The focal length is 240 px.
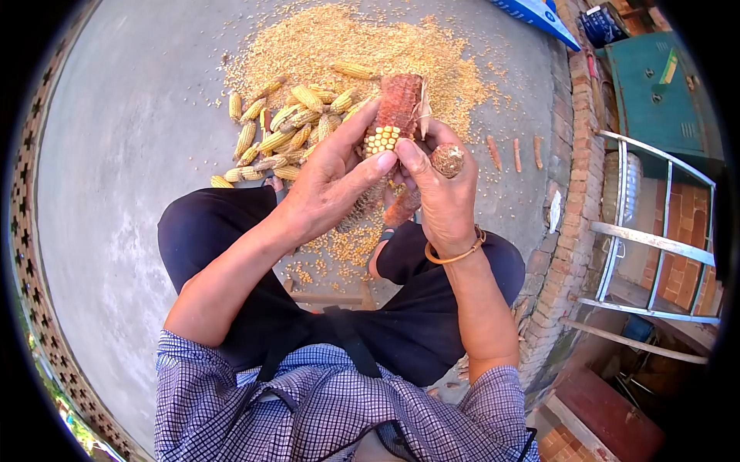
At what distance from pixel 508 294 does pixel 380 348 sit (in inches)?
9.01

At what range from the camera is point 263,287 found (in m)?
0.379

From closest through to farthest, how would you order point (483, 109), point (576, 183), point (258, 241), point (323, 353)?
point (258, 241) → point (323, 353) → point (483, 109) → point (576, 183)

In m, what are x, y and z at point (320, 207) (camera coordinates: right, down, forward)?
(-0.040, -0.017, 0.182)

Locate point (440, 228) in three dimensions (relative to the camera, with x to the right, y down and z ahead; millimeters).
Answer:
(63, 0, 210)

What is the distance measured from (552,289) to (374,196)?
1.130 m

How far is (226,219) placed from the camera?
0.261m

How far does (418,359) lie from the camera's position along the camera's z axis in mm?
353

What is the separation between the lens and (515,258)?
1.008ft

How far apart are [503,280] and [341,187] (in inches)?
10.66

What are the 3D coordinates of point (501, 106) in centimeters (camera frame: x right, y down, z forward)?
(51.2, -47.6, 73.5)

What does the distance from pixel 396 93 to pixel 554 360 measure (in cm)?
163.4

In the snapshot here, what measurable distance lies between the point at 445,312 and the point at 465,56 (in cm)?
91.0

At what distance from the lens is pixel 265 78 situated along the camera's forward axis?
1.926 feet

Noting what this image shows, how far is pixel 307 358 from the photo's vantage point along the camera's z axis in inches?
12.59

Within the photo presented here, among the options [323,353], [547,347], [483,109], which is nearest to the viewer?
[323,353]

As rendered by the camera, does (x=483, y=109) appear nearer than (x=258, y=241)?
No

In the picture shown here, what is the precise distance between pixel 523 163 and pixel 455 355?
78.3cm

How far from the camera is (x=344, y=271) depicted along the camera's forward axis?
76.4 cm

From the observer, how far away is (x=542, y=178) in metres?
0.818

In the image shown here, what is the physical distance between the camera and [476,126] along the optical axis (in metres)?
0.736

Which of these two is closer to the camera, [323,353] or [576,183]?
[323,353]
